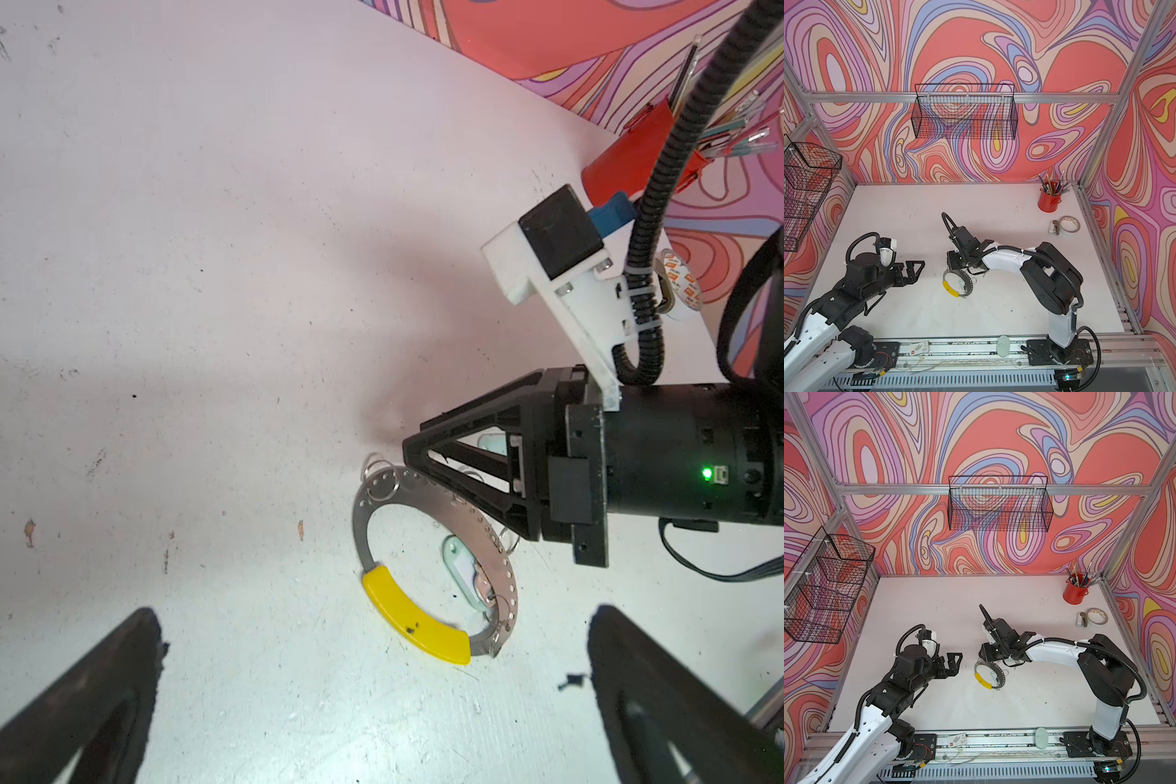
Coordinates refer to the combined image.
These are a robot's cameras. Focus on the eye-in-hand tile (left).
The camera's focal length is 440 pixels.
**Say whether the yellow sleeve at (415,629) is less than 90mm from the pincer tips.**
no

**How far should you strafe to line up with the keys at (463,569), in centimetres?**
6.1cm to the right

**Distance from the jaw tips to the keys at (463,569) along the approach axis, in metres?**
0.147m

